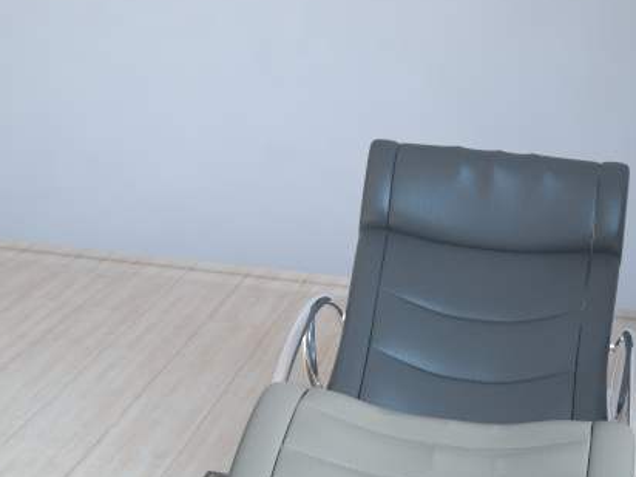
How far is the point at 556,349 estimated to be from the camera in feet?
11.3

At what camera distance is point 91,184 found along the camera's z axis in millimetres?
5920

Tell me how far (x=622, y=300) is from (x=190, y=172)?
1.88 m

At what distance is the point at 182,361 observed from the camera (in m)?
4.81

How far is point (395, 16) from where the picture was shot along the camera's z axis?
551 cm

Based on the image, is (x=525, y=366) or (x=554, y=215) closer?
(x=525, y=366)

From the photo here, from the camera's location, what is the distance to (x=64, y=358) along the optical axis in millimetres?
4763

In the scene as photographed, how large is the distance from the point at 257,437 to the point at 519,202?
5.19 feet

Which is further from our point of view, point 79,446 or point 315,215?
point 315,215

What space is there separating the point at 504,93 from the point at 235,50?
44.3 inches

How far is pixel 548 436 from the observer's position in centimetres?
250

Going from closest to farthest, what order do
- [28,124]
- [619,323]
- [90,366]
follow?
[90,366] < [619,323] < [28,124]

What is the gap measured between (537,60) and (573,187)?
5.91ft

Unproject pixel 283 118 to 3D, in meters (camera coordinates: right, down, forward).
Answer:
(-0.14, -0.50, 5.70)

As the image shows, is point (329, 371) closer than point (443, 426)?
No

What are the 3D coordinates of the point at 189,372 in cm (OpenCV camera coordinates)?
(-44, 45, 470)

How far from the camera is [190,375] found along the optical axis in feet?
15.3

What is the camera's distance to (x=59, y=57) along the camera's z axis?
19.1 ft

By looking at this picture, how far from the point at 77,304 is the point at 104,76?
1.04m

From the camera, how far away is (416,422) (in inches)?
101

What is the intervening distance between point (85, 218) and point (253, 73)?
99 centimetres

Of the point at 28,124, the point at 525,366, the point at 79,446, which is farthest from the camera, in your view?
the point at 28,124

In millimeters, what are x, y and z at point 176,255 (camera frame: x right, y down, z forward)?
(-605, 70, 5922)
